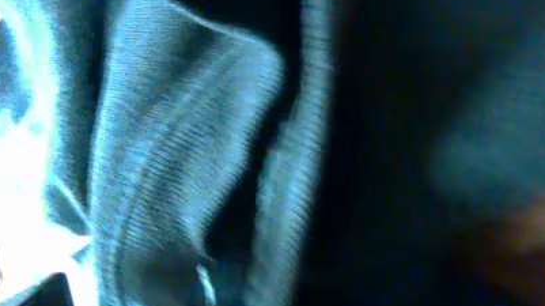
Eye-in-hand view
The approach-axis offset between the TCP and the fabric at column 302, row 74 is 1.1 centimeters.
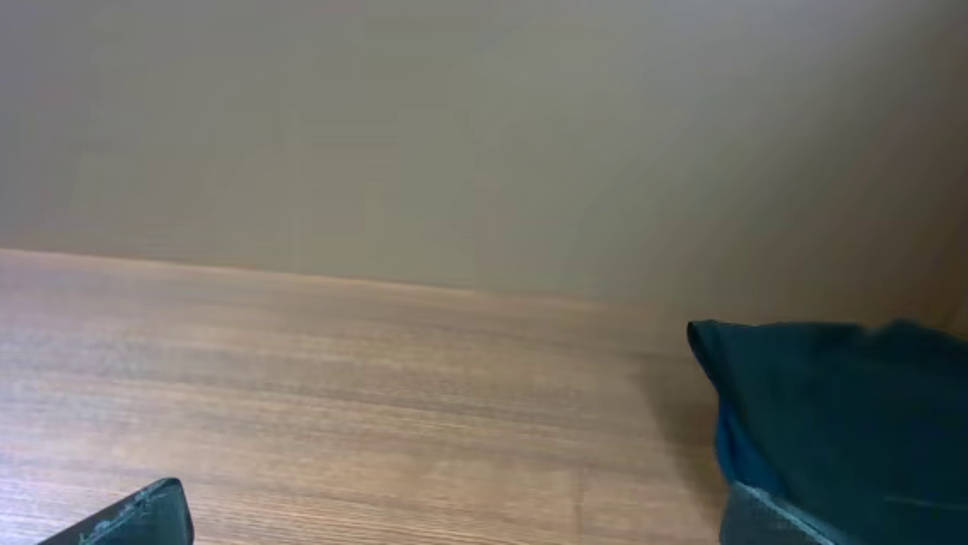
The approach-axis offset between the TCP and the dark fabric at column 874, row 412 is 22.9 centimeters.
